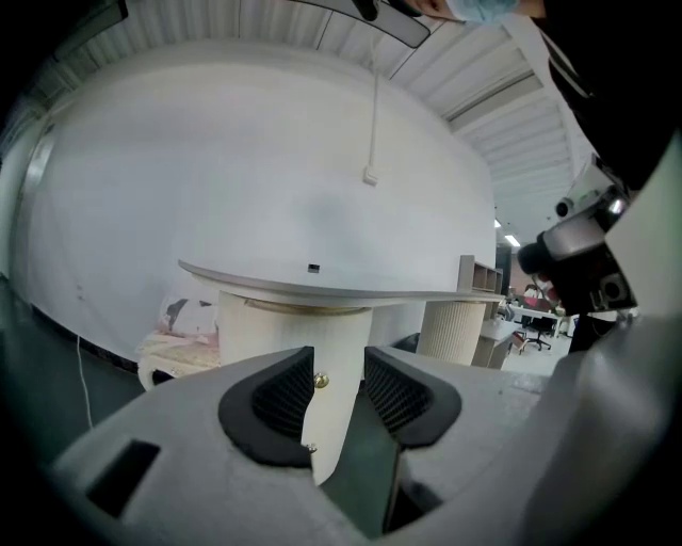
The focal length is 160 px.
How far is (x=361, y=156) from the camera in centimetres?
84.8

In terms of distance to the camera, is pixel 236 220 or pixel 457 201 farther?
pixel 457 201

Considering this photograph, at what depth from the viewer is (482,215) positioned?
4.726 feet

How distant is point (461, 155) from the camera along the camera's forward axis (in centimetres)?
130.3

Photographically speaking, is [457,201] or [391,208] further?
[457,201]

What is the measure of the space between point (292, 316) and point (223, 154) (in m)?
0.884

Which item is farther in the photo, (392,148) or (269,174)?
(392,148)

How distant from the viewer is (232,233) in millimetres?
634

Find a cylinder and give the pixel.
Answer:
(292,342)

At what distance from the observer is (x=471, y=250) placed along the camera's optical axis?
1.326 m

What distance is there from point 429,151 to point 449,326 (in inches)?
54.30

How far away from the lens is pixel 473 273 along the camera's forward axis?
1128 millimetres

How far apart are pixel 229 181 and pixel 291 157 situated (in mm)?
329

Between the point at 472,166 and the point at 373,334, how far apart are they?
217.8 centimetres

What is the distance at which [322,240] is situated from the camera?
30.96 inches

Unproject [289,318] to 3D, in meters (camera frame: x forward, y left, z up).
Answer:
(0.237, 0.080, -0.073)

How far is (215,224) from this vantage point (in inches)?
23.72

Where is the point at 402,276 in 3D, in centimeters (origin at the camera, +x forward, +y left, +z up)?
(98.2, -38.9, -3.7)
